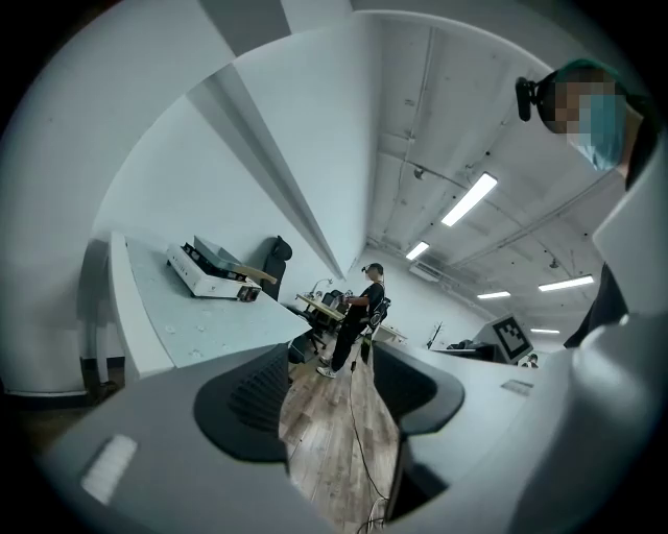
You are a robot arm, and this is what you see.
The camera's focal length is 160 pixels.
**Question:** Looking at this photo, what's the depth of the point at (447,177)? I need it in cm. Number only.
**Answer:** 177

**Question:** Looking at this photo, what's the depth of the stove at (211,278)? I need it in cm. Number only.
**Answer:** 41

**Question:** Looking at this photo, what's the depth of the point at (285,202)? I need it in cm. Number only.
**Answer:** 118

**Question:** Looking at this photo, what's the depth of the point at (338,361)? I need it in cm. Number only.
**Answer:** 179

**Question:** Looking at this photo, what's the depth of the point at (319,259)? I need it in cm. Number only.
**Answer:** 255

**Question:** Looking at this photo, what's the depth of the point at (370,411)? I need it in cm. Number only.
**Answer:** 136

